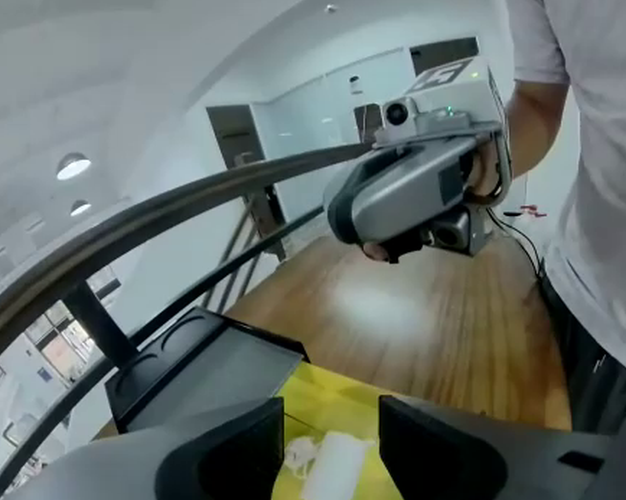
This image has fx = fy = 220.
(1) Could you figure out which of the surface at (429, 372) and the surface at (183, 275) is farther away? Reply in plain English.
Solution: Seen from the camera, of the surface at (429, 372) and the surface at (183, 275) the further one is the surface at (183, 275).
(2) Could you figure out which of the surface at (394, 199) and the surface at (446, 219) is farther away? Reply in plain English.
Solution: Seen from the camera, of the surface at (394, 199) and the surface at (446, 219) the further one is the surface at (446, 219).
(3) Could you figure out which of the surface at (485, 157) and the surface at (410, 333) is farther away? Reply in plain English.
Solution: Seen from the camera, of the surface at (485, 157) and the surface at (410, 333) the further one is the surface at (410, 333).
(4) Report the depth value at the surface at (517, 296). Reply in plain English.
Solution: The depth of the surface at (517, 296) is 0.258 meters.
(5) Give the 3D distance separating the surface at (446, 219) and the surface at (183, 275). Reply in plain English.
Solution: A straight line from the surface at (446, 219) to the surface at (183, 275) would be 2.918 meters long.
(6) how far apart the surface at (394, 199) and the surface at (485, 157)
Reply in plain English.
Solution: The direct distance between the surface at (394, 199) and the surface at (485, 157) works out to 0.085 meters.
(7) Any idea how far the surface at (517, 296) is from the surface at (429, 372)? Reply in plain English.
Solution: The surface at (429, 372) lies at a distance from the surface at (517, 296) of about 0.212 meters.
